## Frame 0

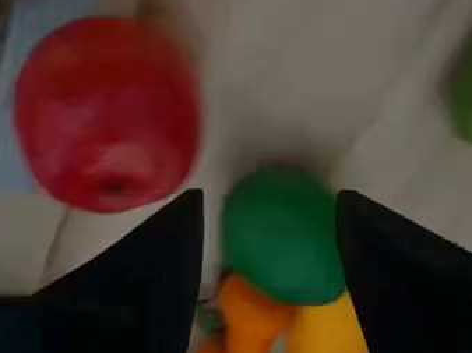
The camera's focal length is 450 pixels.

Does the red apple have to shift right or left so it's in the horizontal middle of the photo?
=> right
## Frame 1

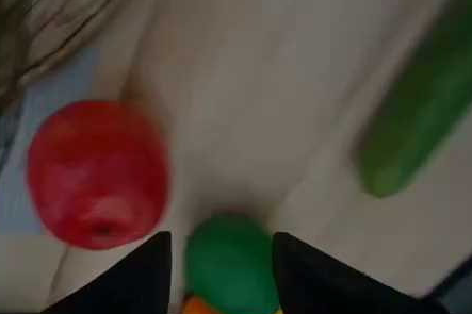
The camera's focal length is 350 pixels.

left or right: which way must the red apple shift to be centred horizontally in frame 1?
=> right
